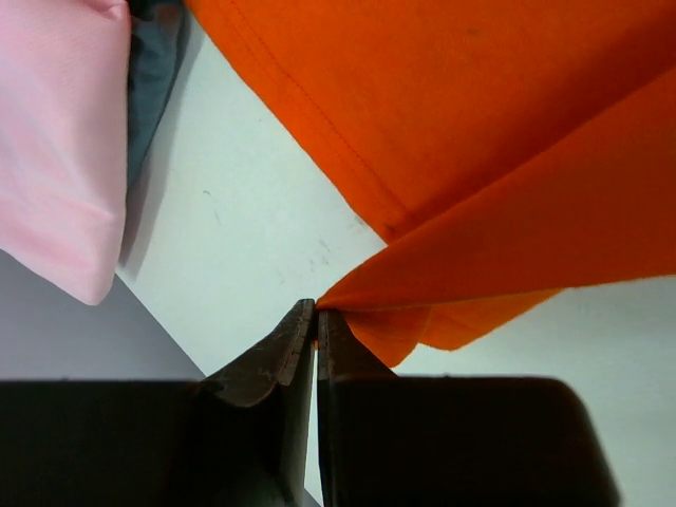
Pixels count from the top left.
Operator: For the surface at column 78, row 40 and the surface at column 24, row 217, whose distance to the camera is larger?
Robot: surface at column 24, row 217
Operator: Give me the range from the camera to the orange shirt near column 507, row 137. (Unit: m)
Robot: 0.137
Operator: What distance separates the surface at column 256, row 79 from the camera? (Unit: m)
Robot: 0.177
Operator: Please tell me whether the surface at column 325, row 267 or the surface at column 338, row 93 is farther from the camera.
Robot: surface at column 325, row 267
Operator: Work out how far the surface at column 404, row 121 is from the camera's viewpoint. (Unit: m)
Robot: 0.153
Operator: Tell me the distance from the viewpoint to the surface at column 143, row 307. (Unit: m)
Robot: 0.414
